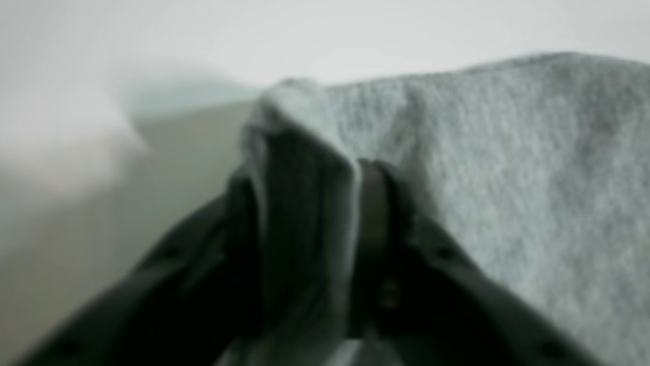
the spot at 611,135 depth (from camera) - 15.8 cm
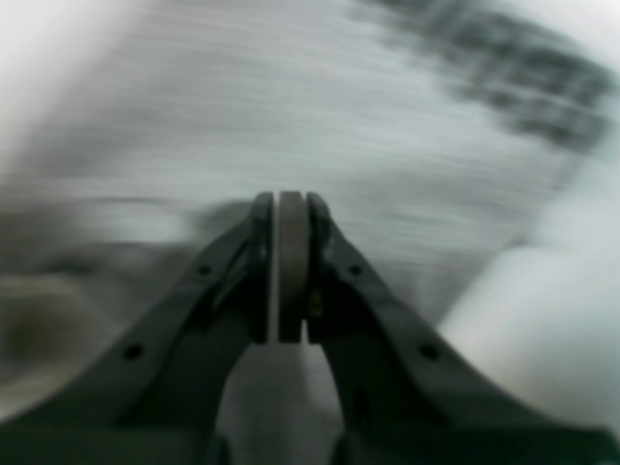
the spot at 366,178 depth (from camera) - 15.6 cm
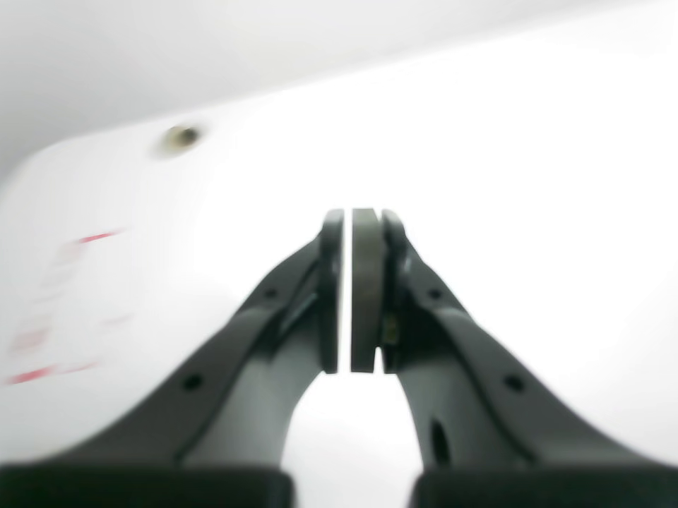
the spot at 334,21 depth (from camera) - 52.0 cm
